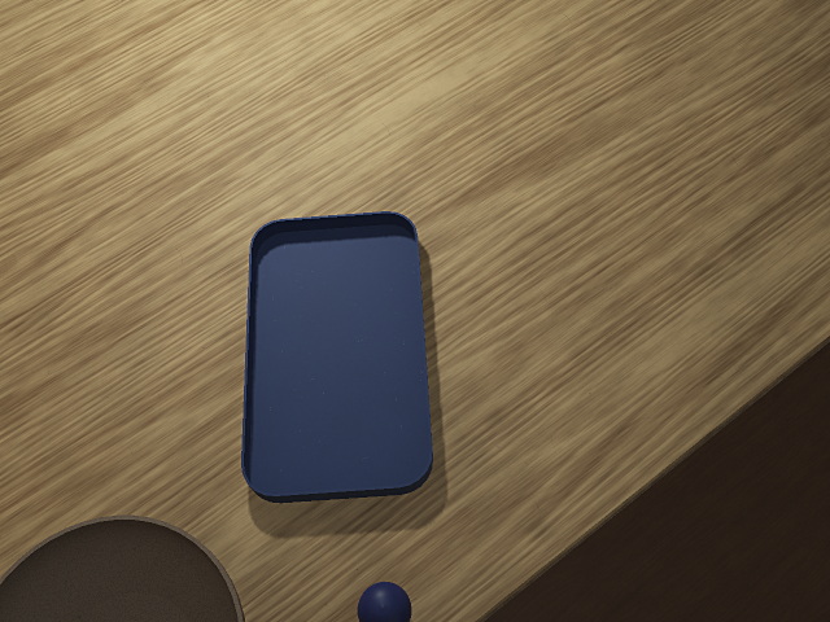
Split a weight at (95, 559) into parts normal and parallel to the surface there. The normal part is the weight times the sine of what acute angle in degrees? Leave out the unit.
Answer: 49
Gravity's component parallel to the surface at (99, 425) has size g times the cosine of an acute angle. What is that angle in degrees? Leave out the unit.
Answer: 90
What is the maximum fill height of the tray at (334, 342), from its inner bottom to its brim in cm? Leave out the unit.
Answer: 2.0
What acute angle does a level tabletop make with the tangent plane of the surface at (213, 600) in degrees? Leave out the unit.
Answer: 37
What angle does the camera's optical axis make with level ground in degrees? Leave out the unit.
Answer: 63
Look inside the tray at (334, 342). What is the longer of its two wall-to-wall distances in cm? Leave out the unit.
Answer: 27.4
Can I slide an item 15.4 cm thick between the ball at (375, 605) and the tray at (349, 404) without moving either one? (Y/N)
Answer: N
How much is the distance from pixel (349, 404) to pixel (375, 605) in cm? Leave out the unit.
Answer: 18.6
